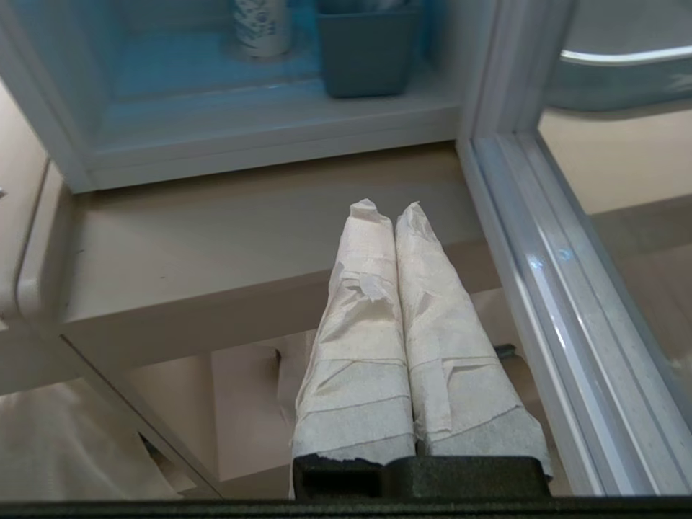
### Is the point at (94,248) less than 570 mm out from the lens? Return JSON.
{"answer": true}

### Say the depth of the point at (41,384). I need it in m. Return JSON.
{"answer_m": 0.418}

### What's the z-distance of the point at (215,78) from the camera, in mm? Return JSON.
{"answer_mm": 442}

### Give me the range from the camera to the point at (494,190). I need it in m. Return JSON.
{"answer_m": 0.342}

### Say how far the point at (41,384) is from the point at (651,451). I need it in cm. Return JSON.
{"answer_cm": 46.2}

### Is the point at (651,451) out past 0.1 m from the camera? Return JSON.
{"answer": true}

